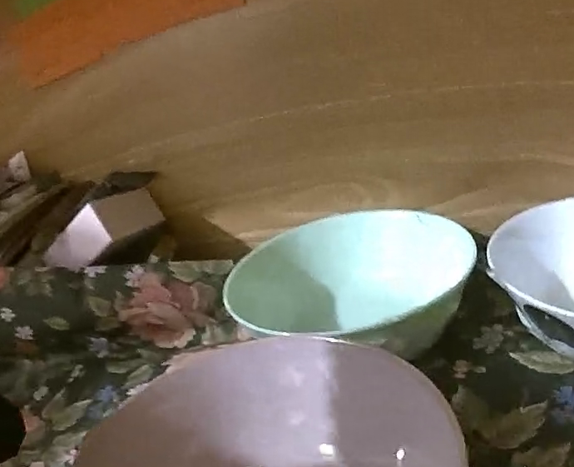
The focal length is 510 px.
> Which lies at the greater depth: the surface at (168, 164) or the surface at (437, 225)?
the surface at (168, 164)
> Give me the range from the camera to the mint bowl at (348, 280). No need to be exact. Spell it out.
three hundred forty-eight millimetres
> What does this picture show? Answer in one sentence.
It shows three bowls in different colours on a dark flowered cloth in front of a wood-grain panel.
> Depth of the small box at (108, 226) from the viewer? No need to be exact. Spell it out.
three hundred forty-eight millimetres
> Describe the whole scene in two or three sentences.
Three bowls sit on a dark cloth with a floral pattern: a pinkish-mauve one in front, a mint green one behind it, and a white one partly cut off at the right edge. On the left is a small box-shaped object next to some dark, cluttered items. A wood-grain panel fills the background, with a strip of orange at the top left.
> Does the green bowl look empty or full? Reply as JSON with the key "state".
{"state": "empty"}
